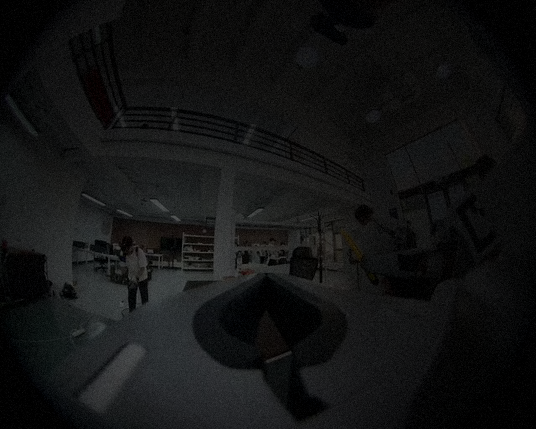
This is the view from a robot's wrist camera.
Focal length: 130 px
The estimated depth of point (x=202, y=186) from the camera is 2.48 m.
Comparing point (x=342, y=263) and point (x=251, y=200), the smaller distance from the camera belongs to point (x=251, y=200).
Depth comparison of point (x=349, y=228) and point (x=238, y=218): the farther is point (x=349, y=228).
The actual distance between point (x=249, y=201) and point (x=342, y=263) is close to 4.49 m.
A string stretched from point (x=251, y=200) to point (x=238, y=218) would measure 1.94 m.
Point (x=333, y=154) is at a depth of 3.88 m.
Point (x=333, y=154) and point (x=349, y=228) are 3.08 m apart.
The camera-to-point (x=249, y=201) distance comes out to 3.80 m.
